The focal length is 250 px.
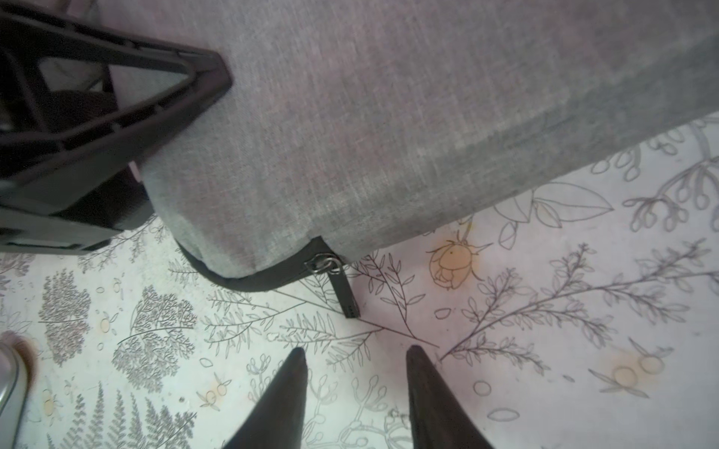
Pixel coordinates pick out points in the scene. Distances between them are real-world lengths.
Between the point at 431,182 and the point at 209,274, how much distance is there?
0.095 m

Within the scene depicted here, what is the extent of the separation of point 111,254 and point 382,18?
0.706 feet

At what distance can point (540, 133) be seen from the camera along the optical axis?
8.0 cm

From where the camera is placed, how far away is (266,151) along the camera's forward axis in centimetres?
9.5

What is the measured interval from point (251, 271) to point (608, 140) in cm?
13.6

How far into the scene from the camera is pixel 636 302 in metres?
0.092

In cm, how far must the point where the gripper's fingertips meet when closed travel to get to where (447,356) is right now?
4.2

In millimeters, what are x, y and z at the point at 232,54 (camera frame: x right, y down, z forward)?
(-47, -60, 96)

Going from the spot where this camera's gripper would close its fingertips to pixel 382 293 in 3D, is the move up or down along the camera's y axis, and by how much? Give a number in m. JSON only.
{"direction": "up", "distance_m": 0.019}

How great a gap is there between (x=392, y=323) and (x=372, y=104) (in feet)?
0.289

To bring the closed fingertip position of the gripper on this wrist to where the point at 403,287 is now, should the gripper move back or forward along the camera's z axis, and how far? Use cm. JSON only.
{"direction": "forward", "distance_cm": 2.2}

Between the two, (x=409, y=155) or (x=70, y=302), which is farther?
(x=70, y=302)

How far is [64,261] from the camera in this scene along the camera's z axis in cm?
18.7

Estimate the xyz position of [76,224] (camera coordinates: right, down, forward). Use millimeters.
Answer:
(-112, 1, 101)

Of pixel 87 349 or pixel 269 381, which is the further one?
pixel 87 349

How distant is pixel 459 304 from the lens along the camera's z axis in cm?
10.9

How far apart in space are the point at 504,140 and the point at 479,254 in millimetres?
47

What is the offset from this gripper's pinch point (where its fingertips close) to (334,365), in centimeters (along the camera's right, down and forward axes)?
(-1.1, 1.5, 2.8)

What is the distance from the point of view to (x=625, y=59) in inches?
2.78

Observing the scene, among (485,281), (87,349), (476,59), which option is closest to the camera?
(476,59)

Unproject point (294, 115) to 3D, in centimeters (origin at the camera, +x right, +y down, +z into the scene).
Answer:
(-2.2, -3.6, 9.1)

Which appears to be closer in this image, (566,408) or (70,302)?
(566,408)

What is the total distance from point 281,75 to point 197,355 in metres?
0.149

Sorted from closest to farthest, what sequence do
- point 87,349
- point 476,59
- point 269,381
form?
point 476,59
point 269,381
point 87,349

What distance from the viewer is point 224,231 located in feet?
0.325

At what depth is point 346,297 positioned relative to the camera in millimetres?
120

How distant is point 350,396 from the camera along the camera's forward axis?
120mm
